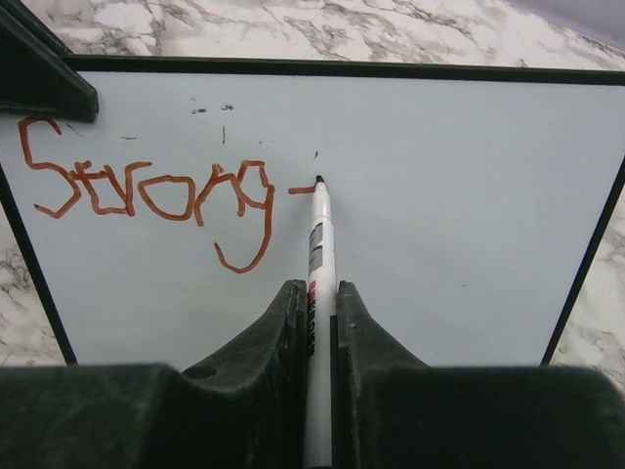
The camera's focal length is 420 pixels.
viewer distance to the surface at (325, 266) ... 15.1 cm.
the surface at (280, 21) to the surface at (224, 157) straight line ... 31.1 cm.
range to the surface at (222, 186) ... 19.8 cm.
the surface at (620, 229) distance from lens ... 36.7 cm.
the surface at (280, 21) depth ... 44.1 cm.
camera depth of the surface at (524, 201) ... 20.4 cm.
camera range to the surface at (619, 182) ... 19.9 cm.
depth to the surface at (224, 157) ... 19.2 cm.
